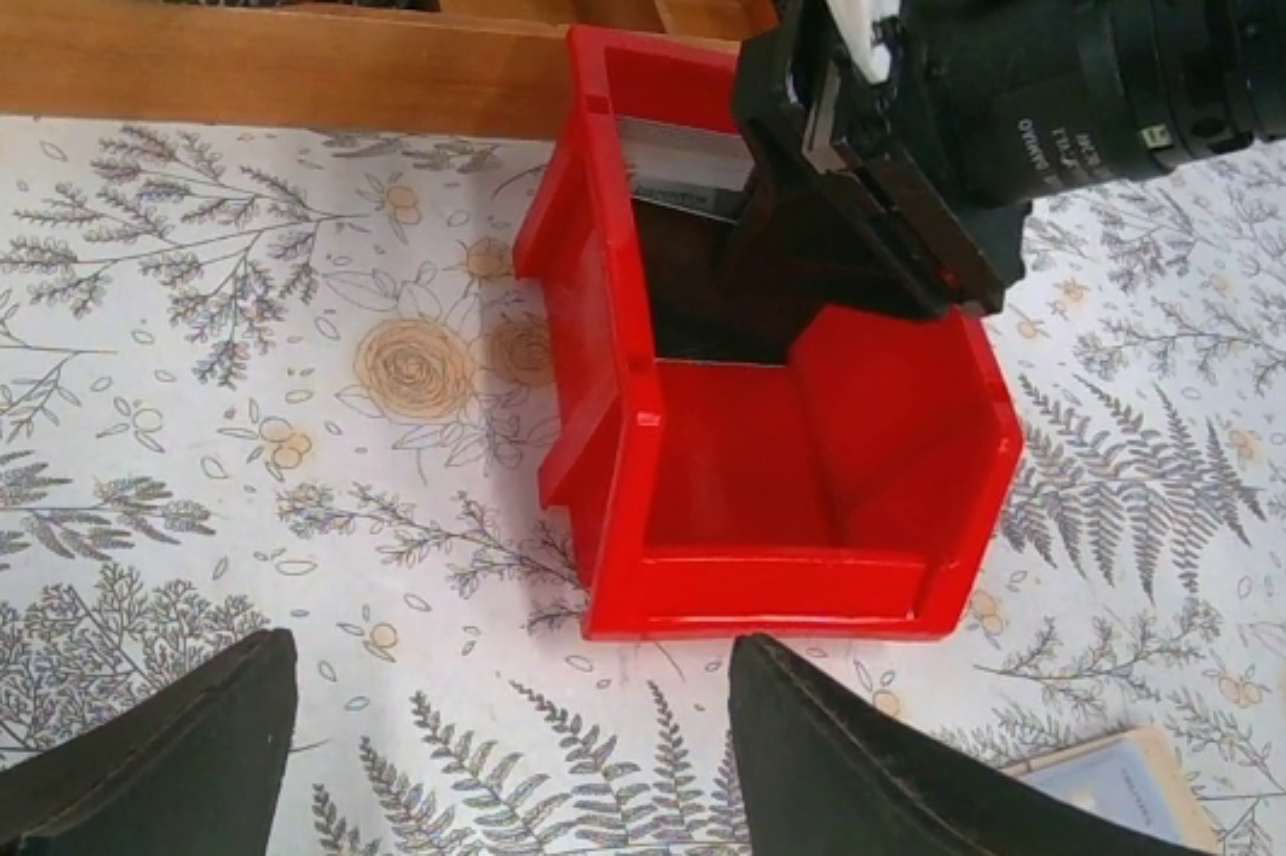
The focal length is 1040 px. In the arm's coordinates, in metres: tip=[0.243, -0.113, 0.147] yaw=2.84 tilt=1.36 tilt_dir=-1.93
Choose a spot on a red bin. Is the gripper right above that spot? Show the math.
Red bin: pixel (777, 489)
Where the gripper would land: (376, 841)
Offset right in the picture ≈ 0.128 m
Offset up in the picture ≈ 0.125 m
Picture right, in the arm's axes = (cos(yaw), sin(yaw)) = (cos(2.84), sin(2.84)) = (-0.955, 0.297)
Picture up, in the arm's axes = (-sin(yaw), cos(yaw)) = (-0.297, -0.955)
Move = offset right × picture right + offset up × picture up = 0.128 × (-0.955, 0.297) + 0.125 × (-0.297, -0.955) = (-0.159, -0.081) m
New position = tip + move = (0.243, -0.113) + (-0.159, -0.081) = (0.084, -0.194) m
Length of the move = √((-0.159)² + (-0.081)²) = 0.178 m
Lined up (within 0.02 m)? 0.178 ≥ 0.02, so no
